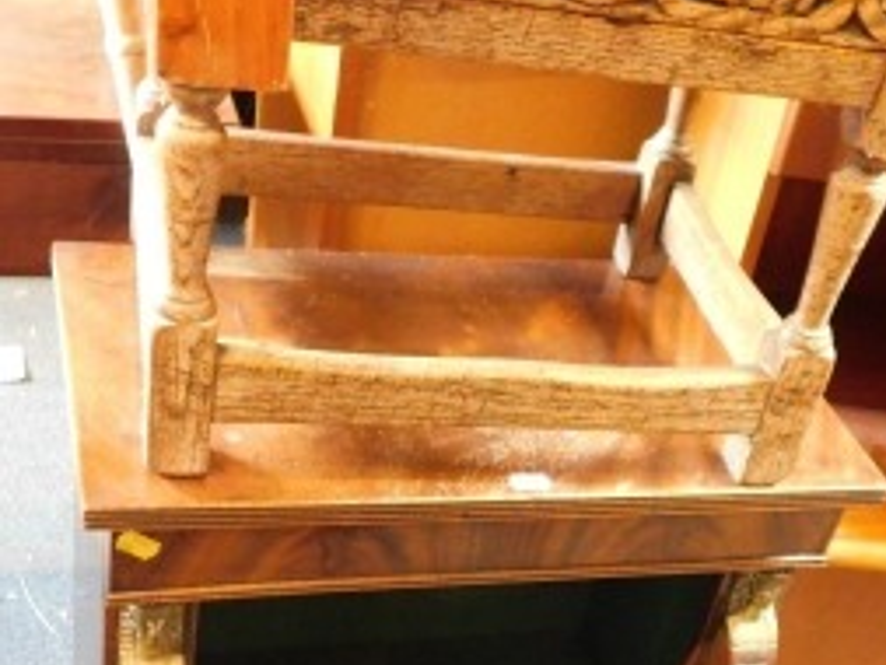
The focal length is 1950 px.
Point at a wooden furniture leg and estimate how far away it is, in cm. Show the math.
Location: (180, 274)
Edge pixels: (176, 470), (183, 85)
Size in pixels = sqrt((183 - 176)^2 + (470 - 85)^2) = 385 px
Real size ≈ 25.7 cm
Distance = focal length * real size / size in pixels = 1950 * 25.7 / 385 = 130.2 cm
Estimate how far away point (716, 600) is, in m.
1.656
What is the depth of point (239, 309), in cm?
154.0
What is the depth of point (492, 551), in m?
1.496
